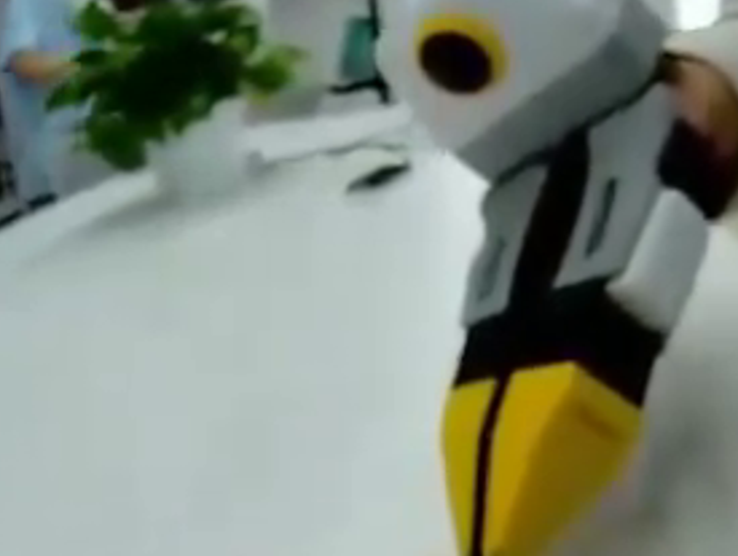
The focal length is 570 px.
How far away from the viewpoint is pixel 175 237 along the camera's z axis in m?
0.585

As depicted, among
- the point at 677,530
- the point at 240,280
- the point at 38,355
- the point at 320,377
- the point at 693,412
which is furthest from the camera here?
the point at 240,280

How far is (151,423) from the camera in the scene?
0.249 m

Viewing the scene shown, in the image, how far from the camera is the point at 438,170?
0.693m

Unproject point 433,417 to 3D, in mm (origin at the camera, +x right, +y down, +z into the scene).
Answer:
(25, 55, 221)

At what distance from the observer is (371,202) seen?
576 mm

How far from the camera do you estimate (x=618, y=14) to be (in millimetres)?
138

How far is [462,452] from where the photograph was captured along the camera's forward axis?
134 millimetres

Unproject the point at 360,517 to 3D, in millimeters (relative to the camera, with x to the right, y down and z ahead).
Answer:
(-4, 77, 175)

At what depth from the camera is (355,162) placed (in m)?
0.823

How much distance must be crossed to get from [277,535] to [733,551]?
5.67 inches

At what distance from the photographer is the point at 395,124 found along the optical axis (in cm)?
121.2

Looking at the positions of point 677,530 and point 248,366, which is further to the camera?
point 248,366

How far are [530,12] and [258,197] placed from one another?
0.590 metres

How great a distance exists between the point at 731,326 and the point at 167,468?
0.900 feet

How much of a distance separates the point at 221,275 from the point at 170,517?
0.263 m

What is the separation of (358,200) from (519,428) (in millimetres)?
491

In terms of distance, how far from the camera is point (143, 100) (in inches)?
26.88

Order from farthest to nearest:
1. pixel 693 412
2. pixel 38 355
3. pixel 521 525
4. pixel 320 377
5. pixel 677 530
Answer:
pixel 38 355 > pixel 320 377 > pixel 693 412 > pixel 677 530 > pixel 521 525

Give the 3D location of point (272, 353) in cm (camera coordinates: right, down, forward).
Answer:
(-5.1, 3.8, 29.5)

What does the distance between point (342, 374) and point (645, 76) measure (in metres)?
0.183

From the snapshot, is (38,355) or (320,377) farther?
(38,355)

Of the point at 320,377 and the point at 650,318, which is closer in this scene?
the point at 650,318
